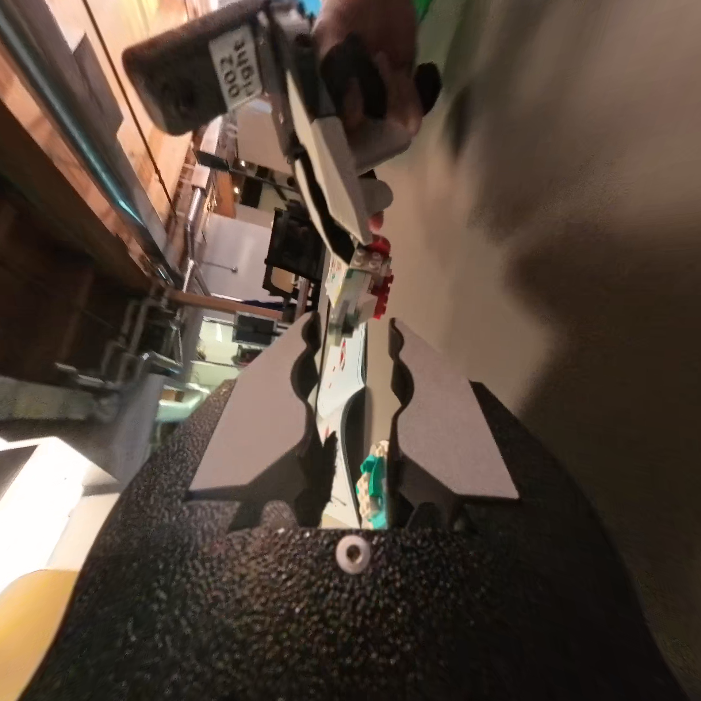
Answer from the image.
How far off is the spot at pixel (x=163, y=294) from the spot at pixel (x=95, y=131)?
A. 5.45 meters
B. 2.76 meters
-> B. 2.76 meters
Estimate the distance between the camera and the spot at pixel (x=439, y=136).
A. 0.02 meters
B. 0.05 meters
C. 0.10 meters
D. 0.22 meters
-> D. 0.22 meters
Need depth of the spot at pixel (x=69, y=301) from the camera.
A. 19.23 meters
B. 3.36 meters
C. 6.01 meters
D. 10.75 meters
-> B. 3.36 meters
